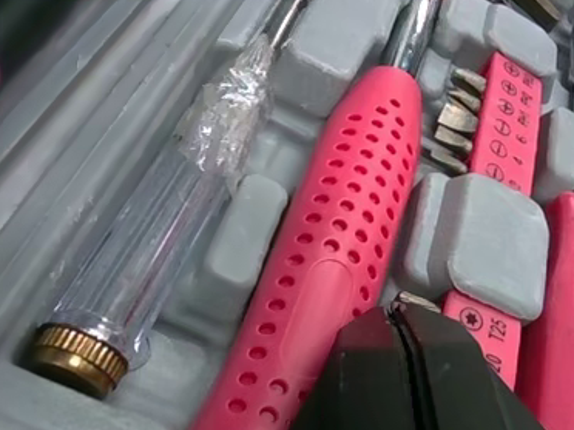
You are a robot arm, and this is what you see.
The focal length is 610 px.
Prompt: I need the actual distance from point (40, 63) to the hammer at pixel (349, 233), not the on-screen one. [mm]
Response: About 61 millimetres.

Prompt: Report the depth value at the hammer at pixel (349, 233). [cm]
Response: About 10.6 centimetres.

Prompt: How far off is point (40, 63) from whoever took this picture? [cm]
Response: About 11.1 centimetres.

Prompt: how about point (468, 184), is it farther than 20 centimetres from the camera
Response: No.

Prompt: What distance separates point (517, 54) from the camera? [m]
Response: About 0.156 metres.

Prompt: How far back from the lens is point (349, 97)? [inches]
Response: About 5.1 inches.

